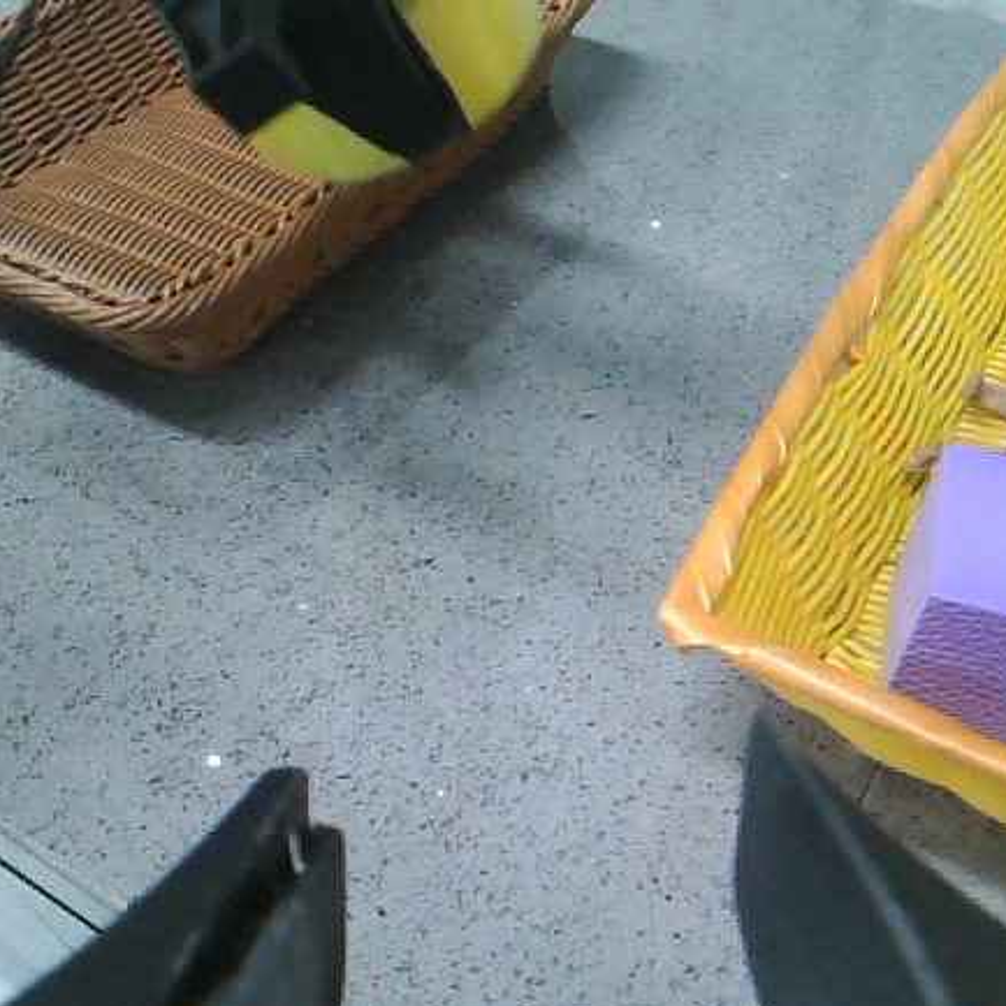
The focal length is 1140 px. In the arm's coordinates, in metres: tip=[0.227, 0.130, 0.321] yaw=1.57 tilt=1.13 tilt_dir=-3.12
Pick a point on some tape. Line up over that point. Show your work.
Tape: at (474, 52)
Going straight down, the gripper lands: below the image
Error right in the image ~ -0.016 m
Error up in the image ~ 0.274 m
Image right, in the arm's axes = (cos(yaw), sin(yaw)) = (cos(1.57), sin(1.57)) = (0.001, 1.000)
Image up, in the arm's axes = (-sin(yaw), cos(yaw)) = (-1.000, 0.001)
Move = error right * image right + error up * image up = -0.016 * (0.001, 1.000) + 0.274 * (-1.000, 0.001) = (-0.274, -0.016) m
Goal = tip + move = (0.227, 0.130) + (-0.274, -0.016) = (-0.047, 0.114) m
Length of the move = sqrt((-0.274)**2 + (-0.016)**2) = 0.274 m
Lined up already (within 0.02 m)? 0.274 >= 0.02, so no
